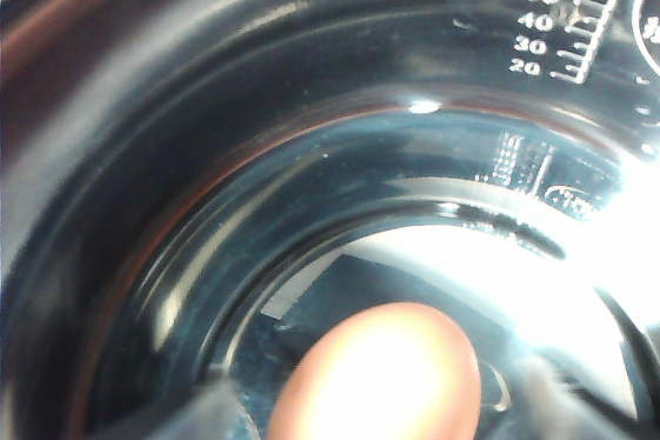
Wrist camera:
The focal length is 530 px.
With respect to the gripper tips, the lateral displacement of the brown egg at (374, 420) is 0.2 centimetres to the left.
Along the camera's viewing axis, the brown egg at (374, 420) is 10.1 centimetres out.
